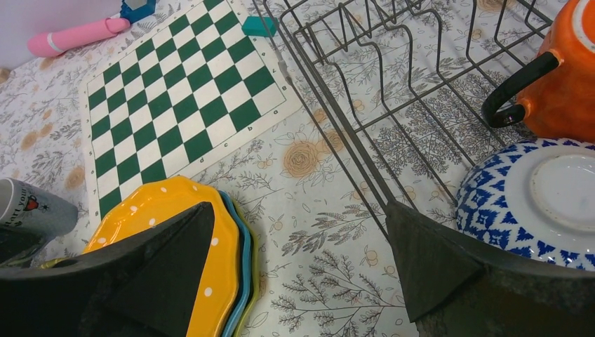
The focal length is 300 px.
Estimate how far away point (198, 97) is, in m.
0.43
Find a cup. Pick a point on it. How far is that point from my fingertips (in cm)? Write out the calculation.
Where the fingertips would meet: at (298, 209), depth ≈ 14.9 cm
Cup: at (36, 212), depth ≈ 36.8 cm
Ahead = object depth − fingertip depth = 36.8 − 14.9 = 21.9 cm
Right of the fingertips ≈ -32.3 cm
Down from the fingertips ≈ 3.1 cm
Distance = √(ahead² + right² + down²) = √(21.9² + (-32.3)² + 3.1²) = 39.1 cm
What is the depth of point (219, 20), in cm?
48.4
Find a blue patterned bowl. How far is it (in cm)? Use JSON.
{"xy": [525, 194], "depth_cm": 18.6}
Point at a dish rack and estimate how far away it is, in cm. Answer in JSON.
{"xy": [358, 27], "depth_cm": 38.3}
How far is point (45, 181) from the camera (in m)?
0.48
